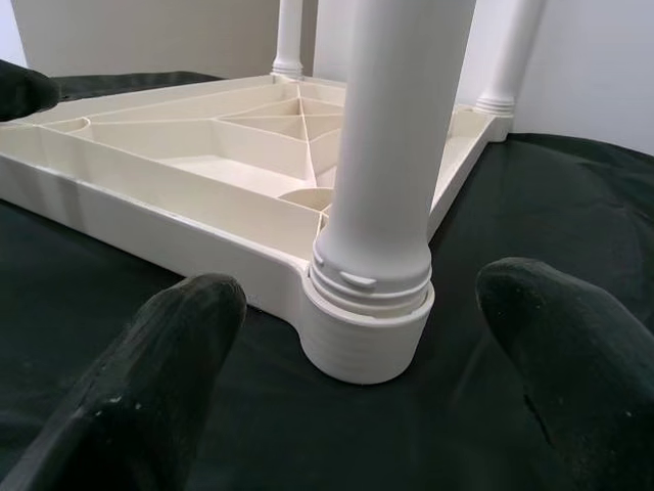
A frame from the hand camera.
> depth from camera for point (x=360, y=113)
5.6 in.
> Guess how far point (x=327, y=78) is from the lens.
27.3 in.
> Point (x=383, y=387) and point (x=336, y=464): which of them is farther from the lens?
Point (x=383, y=387).
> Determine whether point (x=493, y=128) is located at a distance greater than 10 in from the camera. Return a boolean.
True
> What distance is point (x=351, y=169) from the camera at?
6.1 in.
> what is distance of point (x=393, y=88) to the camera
5.3 in.
